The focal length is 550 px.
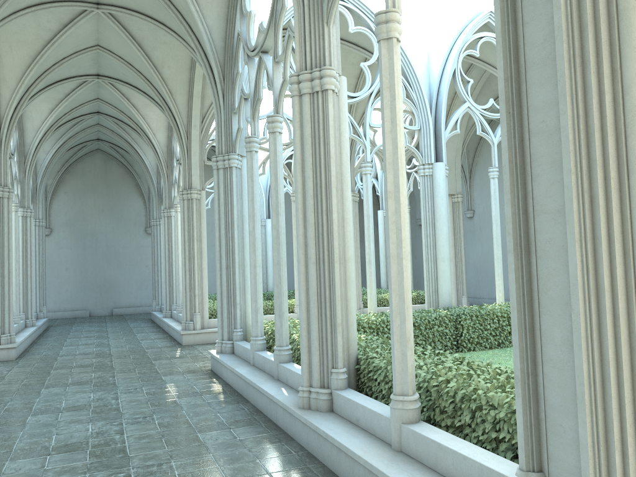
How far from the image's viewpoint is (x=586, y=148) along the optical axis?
2.53 metres

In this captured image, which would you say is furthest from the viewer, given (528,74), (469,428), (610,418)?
(469,428)

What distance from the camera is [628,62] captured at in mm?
2467

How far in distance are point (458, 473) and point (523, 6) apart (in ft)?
9.78

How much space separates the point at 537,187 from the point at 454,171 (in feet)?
50.6

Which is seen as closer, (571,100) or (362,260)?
(571,100)

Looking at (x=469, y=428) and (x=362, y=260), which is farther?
(x=362, y=260)

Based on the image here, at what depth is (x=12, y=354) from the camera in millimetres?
12754

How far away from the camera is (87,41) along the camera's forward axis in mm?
13704

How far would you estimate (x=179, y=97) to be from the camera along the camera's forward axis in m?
14.3

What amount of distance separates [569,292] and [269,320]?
13.1 m

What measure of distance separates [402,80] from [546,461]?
34.0ft

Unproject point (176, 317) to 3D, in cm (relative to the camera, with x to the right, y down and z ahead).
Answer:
(-445, 248, 1736)

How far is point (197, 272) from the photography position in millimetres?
14473

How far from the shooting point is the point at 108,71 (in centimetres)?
1572

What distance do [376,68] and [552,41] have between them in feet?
43.6

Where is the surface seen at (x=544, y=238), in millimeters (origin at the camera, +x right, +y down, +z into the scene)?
(1149, -2, 2796)

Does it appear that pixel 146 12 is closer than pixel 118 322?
Yes

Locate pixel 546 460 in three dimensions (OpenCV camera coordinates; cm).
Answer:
(116, 113, 280)

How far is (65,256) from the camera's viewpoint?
2513 cm

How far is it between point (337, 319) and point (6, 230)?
10539 mm

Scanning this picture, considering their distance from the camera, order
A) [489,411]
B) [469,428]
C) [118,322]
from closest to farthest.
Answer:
[489,411] < [469,428] < [118,322]

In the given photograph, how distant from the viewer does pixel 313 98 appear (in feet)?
20.1
